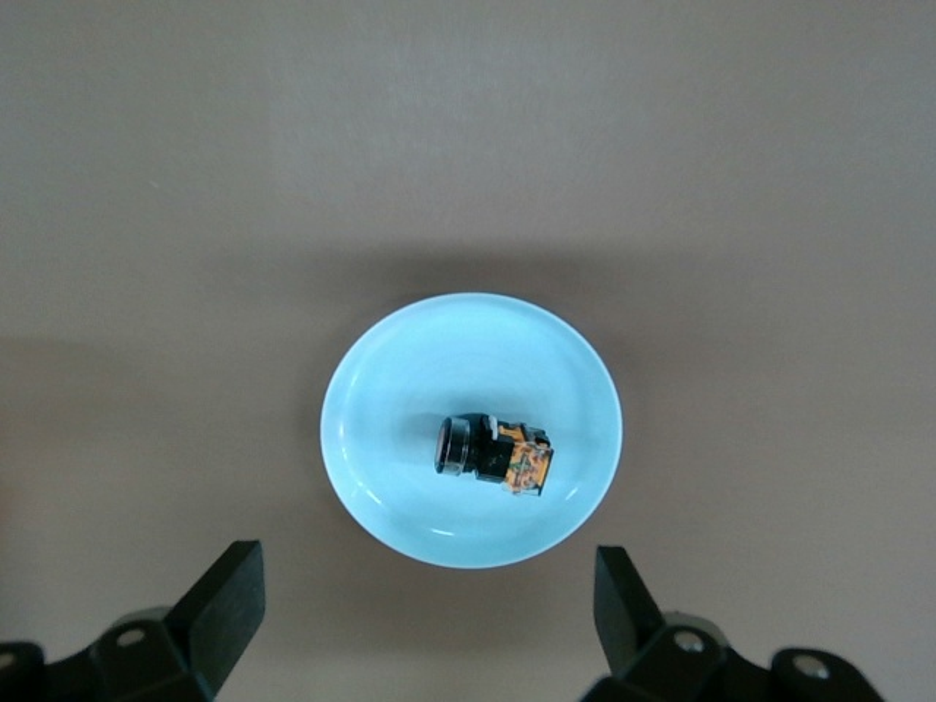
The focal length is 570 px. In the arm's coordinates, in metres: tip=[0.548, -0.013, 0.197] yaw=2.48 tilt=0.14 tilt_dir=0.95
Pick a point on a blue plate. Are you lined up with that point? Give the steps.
Blue plate: pixel (470, 351)
Spot straight below the gripper: (448, 371)
Error right in the picture ~ 0.014 m
Error up in the picture ~ 0.013 m
Picture right, in the arm's axes = (cos(yaw), sin(yaw)) = (cos(2.48), sin(2.48)) = (-0.789, 0.614)
Picture up, in the arm's axes = (-sin(yaw), cos(yaw)) = (-0.614, -0.789)
Move = error right * picture right + error up * picture up = 0.014 * (-0.789, 0.614) + 0.013 * (-0.614, -0.789) = (-0.019, -0.002) m
Goal = tip + move = (0.548, -0.013) + (-0.019, -0.002) = (0.529, -0.015) m
Length of the move = sqrt((-0.019)**2 + (-0.002)**2) = 0.019 m
Lined up (within 0.02 m)? 0.019 < 0.02, so yes
